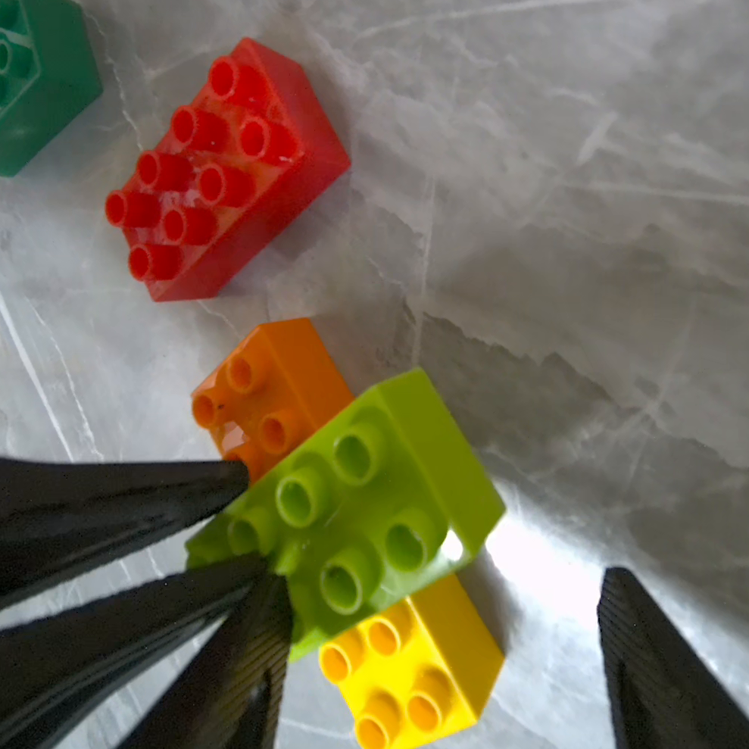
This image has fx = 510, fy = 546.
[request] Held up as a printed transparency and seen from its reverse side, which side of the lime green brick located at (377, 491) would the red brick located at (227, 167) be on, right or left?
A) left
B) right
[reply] B)
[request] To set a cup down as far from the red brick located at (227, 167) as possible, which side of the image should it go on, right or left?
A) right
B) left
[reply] A)
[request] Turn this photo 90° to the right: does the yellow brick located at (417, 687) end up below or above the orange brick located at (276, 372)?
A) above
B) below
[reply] B)
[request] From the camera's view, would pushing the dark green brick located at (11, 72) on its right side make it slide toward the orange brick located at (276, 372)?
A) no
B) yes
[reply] A)
